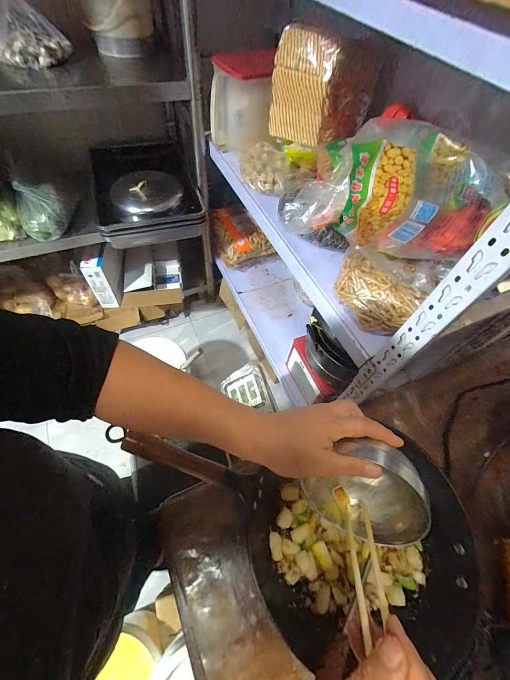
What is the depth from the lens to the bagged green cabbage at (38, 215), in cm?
106.8
